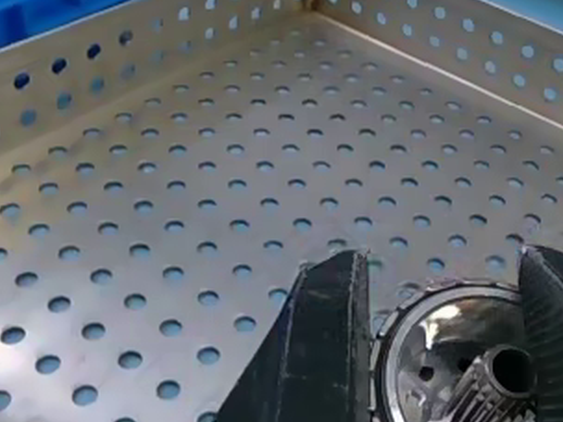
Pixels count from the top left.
the spot at (100, 243) z distance from camera: 9 in
more distant: the spot at (343, 282) or the spot at (147, 78): the spot at (147, 78)
lens-to-spot at (178, 152) distance: 11 in
the spot at (223, 160) camera depth: 11 in
distance from camera to the spot at (228, 176): 10 in
